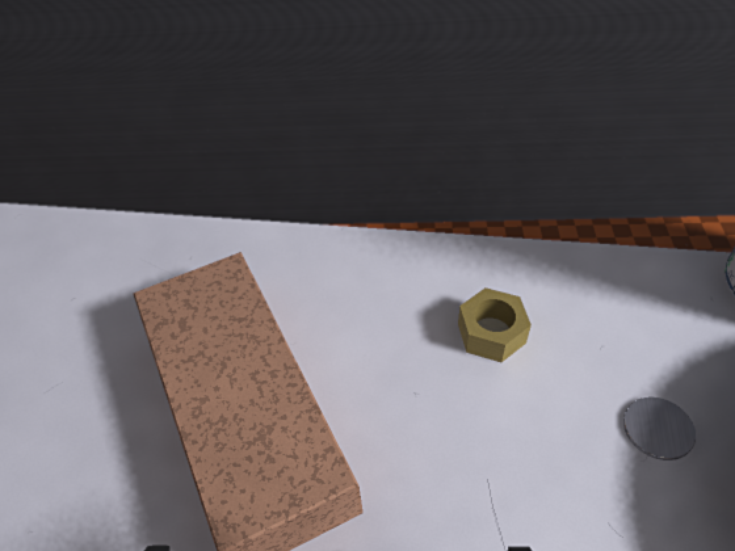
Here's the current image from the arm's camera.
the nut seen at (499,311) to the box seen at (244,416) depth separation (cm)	5
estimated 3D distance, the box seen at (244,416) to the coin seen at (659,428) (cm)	15
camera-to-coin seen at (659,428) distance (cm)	23
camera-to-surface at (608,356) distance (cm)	26
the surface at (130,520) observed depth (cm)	22
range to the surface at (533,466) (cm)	23
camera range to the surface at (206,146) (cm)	68
